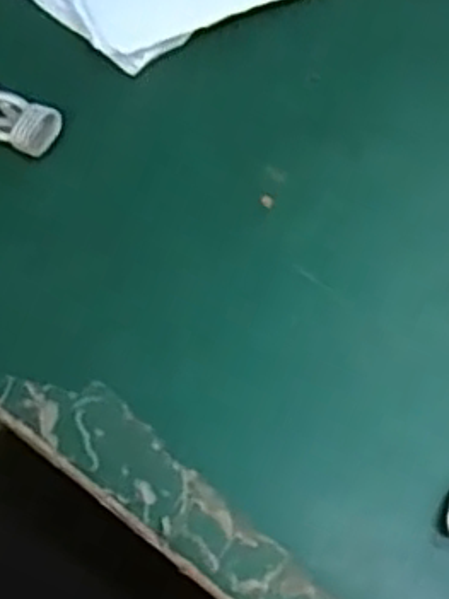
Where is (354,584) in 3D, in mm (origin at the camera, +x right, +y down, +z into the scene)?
(36, 79, 268)

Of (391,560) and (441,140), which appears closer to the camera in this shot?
(391,560)

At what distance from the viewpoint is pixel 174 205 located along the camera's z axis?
0.308 meters

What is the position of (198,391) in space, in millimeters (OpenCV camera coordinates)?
(-7, 27, 289)

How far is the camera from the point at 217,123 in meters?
0.316

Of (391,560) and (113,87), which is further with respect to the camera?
(113,87)

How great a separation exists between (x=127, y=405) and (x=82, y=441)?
0.016m

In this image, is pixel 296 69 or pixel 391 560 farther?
pixel 296 69

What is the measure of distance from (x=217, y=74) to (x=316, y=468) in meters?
0.128

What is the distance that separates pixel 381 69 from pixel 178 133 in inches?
2.65

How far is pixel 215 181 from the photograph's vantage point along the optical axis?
1.017ft

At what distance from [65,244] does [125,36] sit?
0.223ft

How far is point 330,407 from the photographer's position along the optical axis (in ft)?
0.941

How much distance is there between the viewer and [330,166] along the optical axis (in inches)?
12.26

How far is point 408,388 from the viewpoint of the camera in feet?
0.943

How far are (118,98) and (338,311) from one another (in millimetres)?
98

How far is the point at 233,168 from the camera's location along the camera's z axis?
0.311 m

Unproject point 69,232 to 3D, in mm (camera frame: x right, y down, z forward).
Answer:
(-47, -20, 305)

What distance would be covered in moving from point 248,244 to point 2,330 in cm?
7.7

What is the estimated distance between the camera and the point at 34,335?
0.974ft

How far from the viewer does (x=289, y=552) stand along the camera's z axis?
0.273 meters
